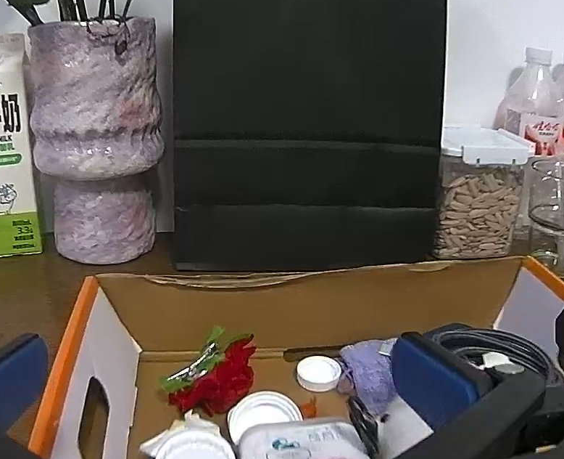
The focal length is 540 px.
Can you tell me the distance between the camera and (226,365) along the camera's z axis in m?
0.318

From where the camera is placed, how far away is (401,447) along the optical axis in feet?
0.836

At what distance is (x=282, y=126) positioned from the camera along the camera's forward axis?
49.4 centimetres

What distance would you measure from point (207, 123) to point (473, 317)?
288 millimetres

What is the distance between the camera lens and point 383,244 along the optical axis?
53.8cm

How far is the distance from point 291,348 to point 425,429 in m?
0.158

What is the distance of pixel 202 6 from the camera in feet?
1.481

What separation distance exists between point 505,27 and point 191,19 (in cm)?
37.9

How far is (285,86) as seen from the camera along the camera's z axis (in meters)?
0.483

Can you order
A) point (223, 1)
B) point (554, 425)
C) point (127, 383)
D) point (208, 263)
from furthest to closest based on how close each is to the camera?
point (208, 263)
point (223, 1)
point (127, 383)
point (554, 425)

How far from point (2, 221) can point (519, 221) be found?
1.832 ft

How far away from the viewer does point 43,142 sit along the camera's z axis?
0.478 metres

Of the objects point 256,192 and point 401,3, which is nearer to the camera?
point 401,3

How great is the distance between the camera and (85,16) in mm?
434

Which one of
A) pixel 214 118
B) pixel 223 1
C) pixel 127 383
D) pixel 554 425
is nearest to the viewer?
pixel 554 425

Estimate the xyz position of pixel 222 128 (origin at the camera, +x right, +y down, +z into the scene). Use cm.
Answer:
(-5.4, -9.3, 49.1)

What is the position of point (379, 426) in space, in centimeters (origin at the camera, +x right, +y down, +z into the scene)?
(5.5, 10.7, 28.0)

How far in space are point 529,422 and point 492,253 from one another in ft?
1.700

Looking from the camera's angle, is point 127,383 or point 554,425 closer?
point 554,425

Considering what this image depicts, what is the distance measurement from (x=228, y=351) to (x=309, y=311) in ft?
0.266

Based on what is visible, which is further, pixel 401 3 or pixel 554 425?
pixel 401 3

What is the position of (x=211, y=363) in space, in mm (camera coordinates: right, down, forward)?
(-42, 82, 321)

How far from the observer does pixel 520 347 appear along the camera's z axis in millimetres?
322
